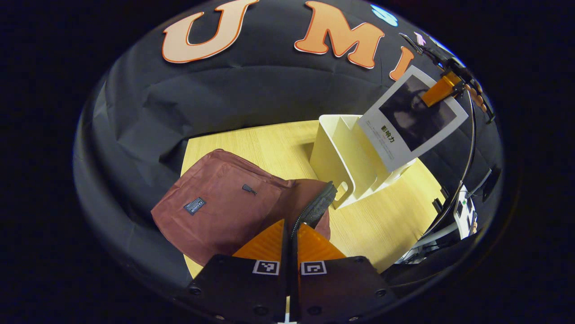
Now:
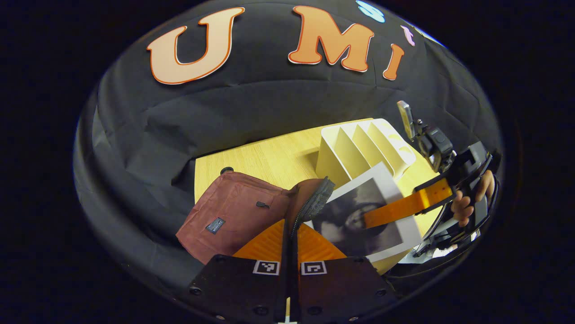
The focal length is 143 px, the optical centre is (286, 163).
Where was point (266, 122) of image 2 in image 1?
[265, 108]
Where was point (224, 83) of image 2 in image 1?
[228, 64]
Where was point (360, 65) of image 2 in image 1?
[366, 61]
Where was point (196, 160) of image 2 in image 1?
[189, 140]
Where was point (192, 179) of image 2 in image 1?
[181, 159]
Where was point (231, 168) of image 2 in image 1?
[221, 149]
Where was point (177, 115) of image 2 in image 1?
[176, 92]
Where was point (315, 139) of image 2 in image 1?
[313, 130]
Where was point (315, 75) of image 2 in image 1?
[320, 65]
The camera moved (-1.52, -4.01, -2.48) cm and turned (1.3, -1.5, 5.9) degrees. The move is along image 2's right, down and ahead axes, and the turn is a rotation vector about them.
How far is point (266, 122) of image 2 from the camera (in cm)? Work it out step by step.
In image 1: (265, 108)
Lens distortion: too large to triangulate
Estimated depth ≈ 58.1 cm
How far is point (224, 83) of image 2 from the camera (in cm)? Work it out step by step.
In image 1: (228, 64)
Lens distortion: too large to triangulate
Estimated depth ≈ 35.5 cm
